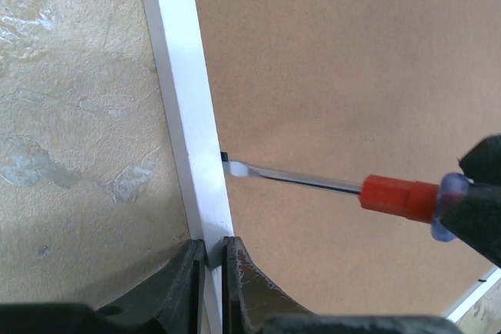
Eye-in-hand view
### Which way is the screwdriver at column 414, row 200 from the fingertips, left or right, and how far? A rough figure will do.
Right by 6 centimeters

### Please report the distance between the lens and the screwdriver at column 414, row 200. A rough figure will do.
Approximately 10 centimeters

